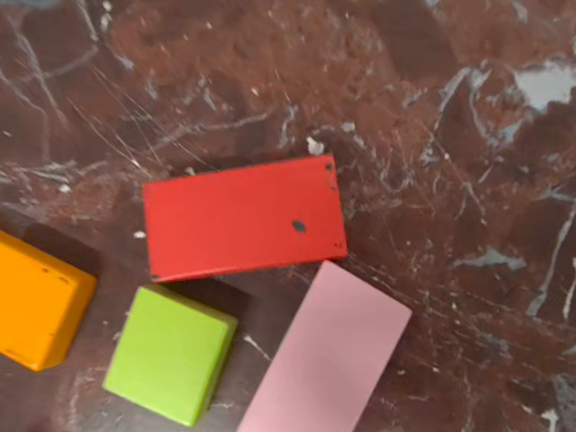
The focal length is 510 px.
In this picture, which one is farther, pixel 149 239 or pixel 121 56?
pixel 121 56

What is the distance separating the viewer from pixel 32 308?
16.0cm

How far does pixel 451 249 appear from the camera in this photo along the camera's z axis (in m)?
0.162

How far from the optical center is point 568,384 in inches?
6.06

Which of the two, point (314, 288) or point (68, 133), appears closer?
point (314, 288)

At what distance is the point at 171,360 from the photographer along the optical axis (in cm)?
15.3

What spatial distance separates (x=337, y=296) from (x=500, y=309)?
5.3 cm

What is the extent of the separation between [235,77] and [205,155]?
0.027 metres

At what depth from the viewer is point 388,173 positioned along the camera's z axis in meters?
0.166

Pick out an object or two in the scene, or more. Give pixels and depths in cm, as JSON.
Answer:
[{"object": "pink block", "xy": [320, 383], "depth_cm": 14.8}]

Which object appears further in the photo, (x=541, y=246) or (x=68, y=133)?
(x=68, y=133)

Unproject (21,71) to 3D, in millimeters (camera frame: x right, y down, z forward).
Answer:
(-94, -48, 184)

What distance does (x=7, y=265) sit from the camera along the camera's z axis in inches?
6.38

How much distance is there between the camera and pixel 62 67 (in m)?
0.182

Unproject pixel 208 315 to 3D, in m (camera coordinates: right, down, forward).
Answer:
(-0.023, 0.028, 0.154)

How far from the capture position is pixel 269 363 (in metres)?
0.165

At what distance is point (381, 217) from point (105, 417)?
0.108 meters

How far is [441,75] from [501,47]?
2.2 centimetres
